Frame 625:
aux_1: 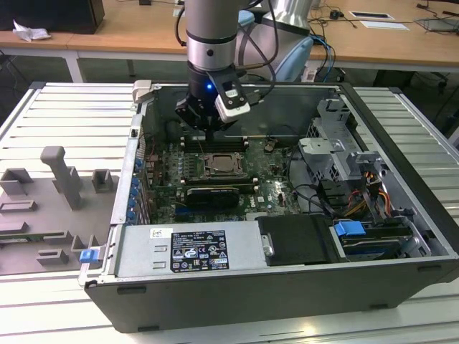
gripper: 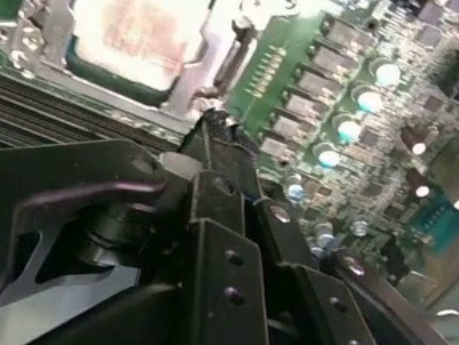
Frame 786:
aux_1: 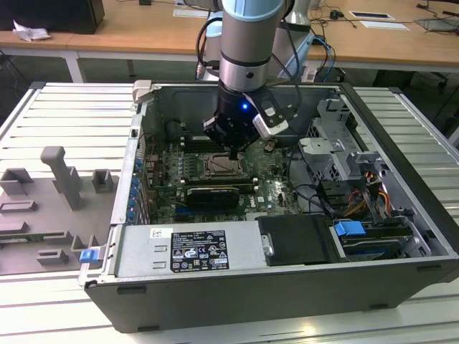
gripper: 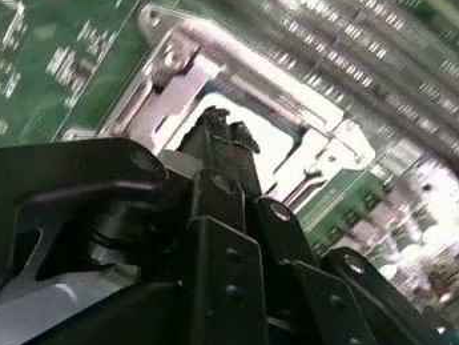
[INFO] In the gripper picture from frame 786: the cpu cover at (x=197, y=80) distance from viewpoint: 17.9 centimetres
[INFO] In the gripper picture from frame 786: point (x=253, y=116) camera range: 18.7 centimetres
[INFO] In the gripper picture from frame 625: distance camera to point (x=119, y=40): 19.0 centimetres
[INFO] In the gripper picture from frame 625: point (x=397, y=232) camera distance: 25.6 centimetres
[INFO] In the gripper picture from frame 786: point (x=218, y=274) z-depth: 8.5 centimetres
